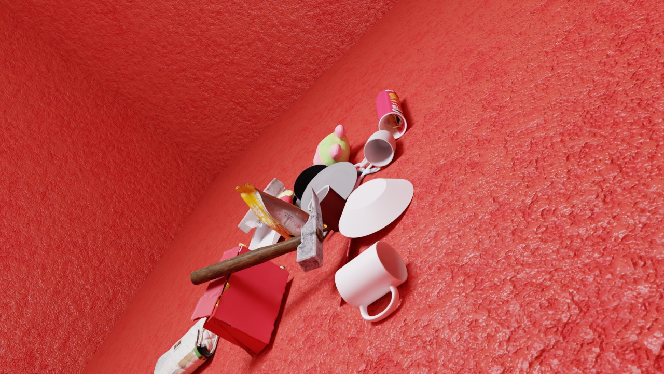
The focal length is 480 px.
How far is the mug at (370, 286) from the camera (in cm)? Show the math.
Edges: (345, 301), (402, 259)
Real size parallel to the image plane ~ 11.1 cm
Apparent size = sqrt((402 - 345)**2 + (301 - 259)**2) = 71 px
Depth = focal length * real size / apparent size = 480 * 11.1 / 71 = 75.0 cm
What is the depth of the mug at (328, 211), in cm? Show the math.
Edges: (302, 198), (338, 229)
Real size parallel to the image plane ~ 11.1 cm
Apparent size = sqrt((338 - 302)**2 + (229 - 198)**2) = 48 px
Depth = focal length * real size / apparent size = 480 * 11.1 / 48 = 111.0 cm
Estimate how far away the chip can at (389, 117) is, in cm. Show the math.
Edges: (390, 89), (395, 138)
Real size parallel to the image plane ~ 13.2 cm
Apparent size = sqrt((395 - 390)**2 + (138 - 89)**2) = 49 px
Depth = focal length * real size / apparent size = 480 * 13.2 / 49 = 129.3 cm
